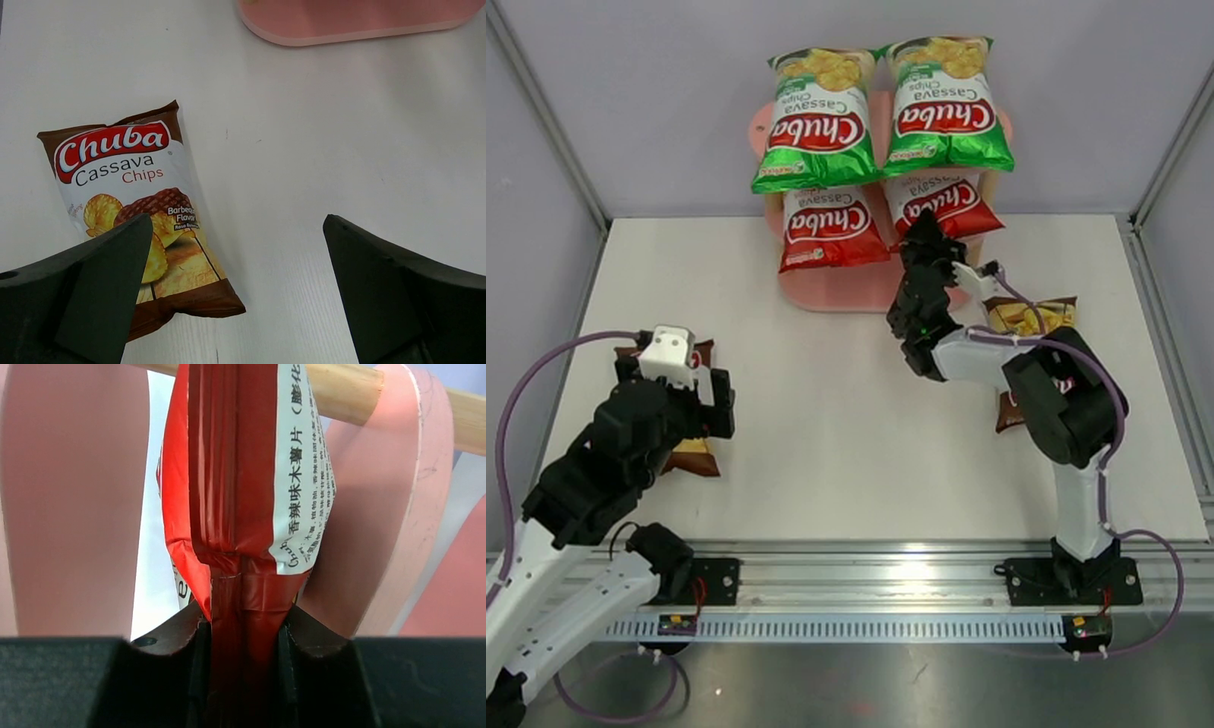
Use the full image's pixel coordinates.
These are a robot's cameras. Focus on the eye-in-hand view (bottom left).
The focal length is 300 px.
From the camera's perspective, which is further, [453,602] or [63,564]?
[453,602]

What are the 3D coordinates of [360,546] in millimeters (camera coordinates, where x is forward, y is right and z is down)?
(140, 54, -1)

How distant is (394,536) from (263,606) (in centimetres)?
6.6

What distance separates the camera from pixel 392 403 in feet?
0.472

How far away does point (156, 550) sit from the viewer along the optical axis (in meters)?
0.399

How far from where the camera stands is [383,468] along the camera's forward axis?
138mm

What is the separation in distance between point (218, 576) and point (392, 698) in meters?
0.056

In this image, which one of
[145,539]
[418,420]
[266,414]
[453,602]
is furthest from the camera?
[145,539]

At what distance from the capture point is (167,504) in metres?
0.091

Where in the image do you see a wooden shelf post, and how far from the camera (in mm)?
(342, 390), 159 mm

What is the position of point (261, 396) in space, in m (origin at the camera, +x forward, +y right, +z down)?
(0.074, 0.004, -0.038)

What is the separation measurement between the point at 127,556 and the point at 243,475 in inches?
9.16

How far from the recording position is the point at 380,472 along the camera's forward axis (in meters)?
0.140

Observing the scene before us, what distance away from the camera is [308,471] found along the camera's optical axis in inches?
3.27

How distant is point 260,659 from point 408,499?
0.083m

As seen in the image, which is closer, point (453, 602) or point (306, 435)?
point (306, 435)

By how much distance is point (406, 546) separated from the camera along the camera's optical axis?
0.116 metres

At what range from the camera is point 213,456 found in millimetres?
75
